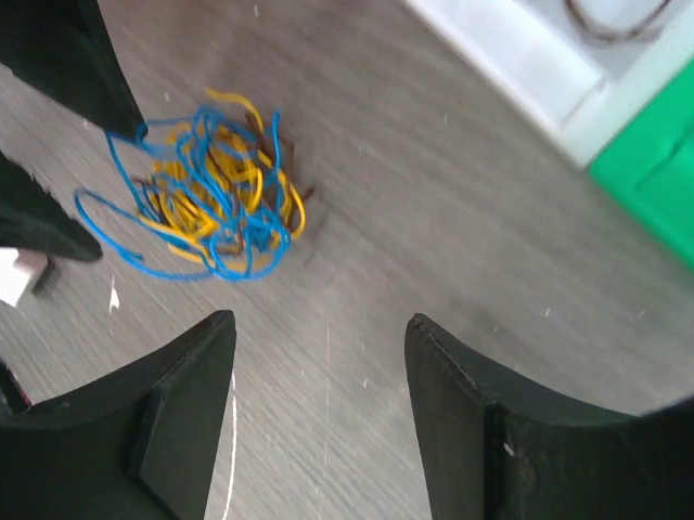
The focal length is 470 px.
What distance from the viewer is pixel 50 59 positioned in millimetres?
186

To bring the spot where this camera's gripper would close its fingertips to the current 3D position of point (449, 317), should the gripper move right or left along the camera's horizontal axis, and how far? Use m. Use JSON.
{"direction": "right", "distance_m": 0.055}

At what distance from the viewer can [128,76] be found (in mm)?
293

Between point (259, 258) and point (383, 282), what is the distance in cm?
6.9

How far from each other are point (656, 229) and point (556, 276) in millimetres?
45

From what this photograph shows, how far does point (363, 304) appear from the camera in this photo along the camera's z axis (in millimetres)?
224

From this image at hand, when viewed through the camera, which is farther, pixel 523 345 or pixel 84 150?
pixel 84 150

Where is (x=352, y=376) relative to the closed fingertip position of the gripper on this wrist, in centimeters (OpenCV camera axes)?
(1.2, 3.6, 7.4)

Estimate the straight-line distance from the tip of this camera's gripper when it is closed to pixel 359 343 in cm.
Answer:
7.9

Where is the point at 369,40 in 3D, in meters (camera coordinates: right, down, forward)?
(0.011, -0.109, 0.235)

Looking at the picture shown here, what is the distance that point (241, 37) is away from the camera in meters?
0.26

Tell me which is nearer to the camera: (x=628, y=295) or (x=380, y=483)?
(x=628, y=295)

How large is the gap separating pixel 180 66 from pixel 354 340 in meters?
0.19

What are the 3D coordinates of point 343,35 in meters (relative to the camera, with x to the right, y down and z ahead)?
(-0.002, -0.115, 0.240)

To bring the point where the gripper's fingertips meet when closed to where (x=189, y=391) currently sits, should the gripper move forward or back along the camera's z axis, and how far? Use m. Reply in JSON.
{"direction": "back", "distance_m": 0.050}

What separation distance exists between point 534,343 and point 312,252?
109 millimetres

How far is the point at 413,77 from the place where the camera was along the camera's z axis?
0.737ft

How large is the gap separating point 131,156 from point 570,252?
251 millimetres

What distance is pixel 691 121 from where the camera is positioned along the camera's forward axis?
13.7cm

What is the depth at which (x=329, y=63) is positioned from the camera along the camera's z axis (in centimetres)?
24.2

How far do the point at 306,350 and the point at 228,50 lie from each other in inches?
6.89

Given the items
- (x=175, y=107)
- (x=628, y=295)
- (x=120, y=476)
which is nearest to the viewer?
(x=120, y=476)

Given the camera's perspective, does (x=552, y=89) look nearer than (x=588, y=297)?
Yes

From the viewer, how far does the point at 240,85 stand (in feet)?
0.86

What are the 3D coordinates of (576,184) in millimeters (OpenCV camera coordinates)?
(94, -31, 196)

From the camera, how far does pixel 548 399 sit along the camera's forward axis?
80mm

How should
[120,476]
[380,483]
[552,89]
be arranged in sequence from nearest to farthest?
1. [120,476]
2. [552,89]
3. [380,483]
